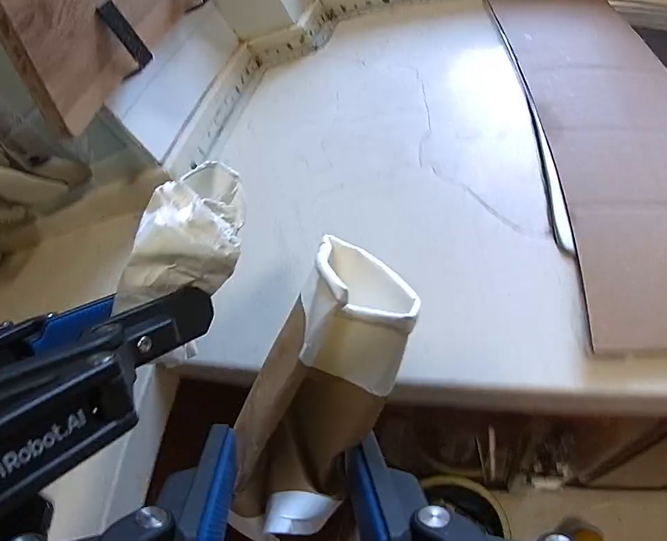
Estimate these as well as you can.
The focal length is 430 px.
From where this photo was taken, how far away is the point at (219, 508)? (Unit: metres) About 0.085 m.
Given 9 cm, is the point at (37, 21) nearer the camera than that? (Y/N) N
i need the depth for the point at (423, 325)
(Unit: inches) Close to 9.9 in.
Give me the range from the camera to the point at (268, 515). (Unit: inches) Depth: 4.1 in.
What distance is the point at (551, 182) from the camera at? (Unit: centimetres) 26.9 cm.
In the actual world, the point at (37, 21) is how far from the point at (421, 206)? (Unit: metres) It's about 0.319 m.
